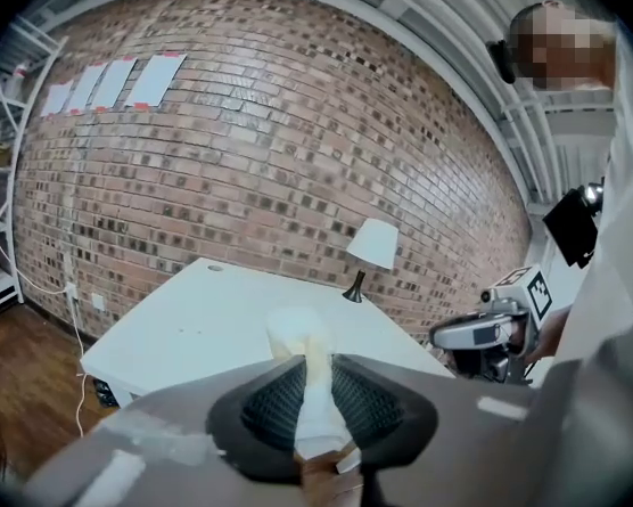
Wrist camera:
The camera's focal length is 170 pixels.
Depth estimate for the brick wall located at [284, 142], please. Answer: about 65.9cm
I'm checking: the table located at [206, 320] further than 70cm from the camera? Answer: no
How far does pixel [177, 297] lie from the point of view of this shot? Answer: about 34.4cm
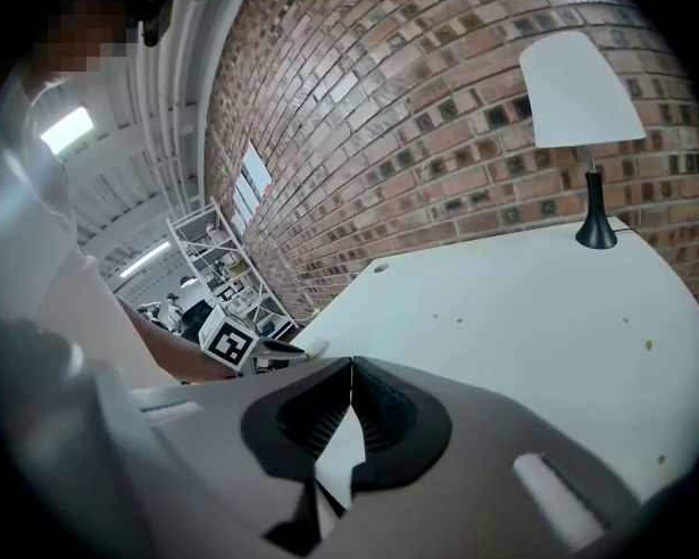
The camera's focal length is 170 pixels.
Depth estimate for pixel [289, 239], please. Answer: about 108.7cm
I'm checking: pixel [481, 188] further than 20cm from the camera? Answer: yes
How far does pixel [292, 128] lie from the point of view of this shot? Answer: about 55.8cm
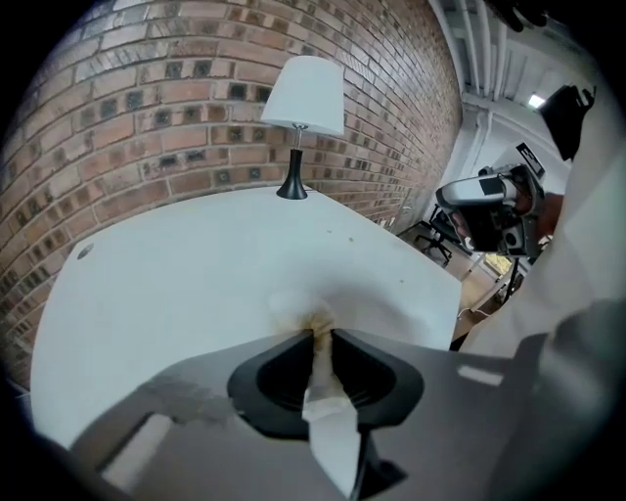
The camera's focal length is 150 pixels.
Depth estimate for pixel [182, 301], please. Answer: about 13.6cm
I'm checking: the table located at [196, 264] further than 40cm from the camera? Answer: no
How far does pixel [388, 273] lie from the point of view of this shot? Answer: about 23.7cm
